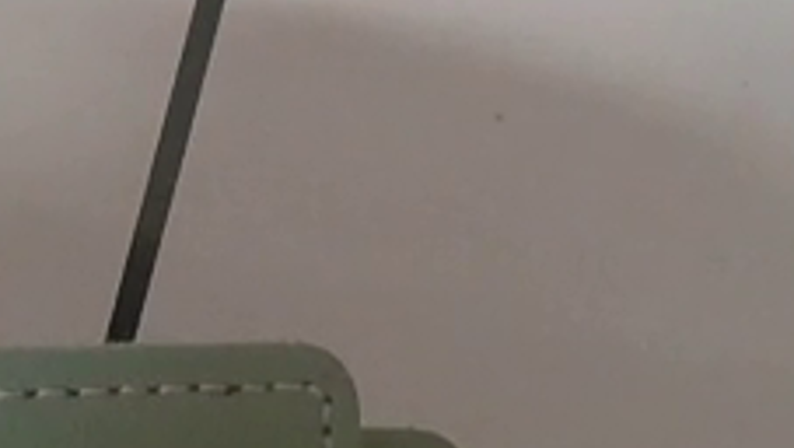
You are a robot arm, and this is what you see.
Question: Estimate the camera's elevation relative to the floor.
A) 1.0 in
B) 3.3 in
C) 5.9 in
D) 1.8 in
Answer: C

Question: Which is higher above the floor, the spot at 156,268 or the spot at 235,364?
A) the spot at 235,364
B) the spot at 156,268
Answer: A

